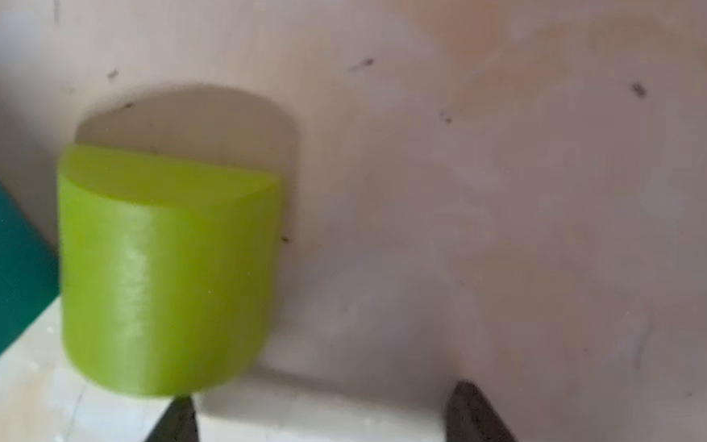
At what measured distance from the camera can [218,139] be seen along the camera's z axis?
0.284ft

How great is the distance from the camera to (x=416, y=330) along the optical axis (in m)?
0.100

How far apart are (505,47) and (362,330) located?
1.99 inches

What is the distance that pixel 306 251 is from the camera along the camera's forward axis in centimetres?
9.4

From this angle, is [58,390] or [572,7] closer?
[572,7]

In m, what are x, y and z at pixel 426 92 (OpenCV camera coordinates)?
(0.011, -0.019, 0.083)

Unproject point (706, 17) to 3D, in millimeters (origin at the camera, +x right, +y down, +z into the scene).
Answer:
(49, -27, 78)

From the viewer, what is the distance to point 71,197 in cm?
7.6

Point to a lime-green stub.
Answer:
[169,269]

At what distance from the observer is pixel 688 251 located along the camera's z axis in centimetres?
9.2

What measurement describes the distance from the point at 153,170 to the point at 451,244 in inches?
1.94

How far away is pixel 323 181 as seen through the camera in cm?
8.9

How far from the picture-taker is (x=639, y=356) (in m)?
0.100

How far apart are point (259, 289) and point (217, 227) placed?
0.046ft

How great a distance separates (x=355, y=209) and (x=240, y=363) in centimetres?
2.9

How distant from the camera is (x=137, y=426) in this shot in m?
0.109

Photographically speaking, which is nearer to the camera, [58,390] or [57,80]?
[57,80]
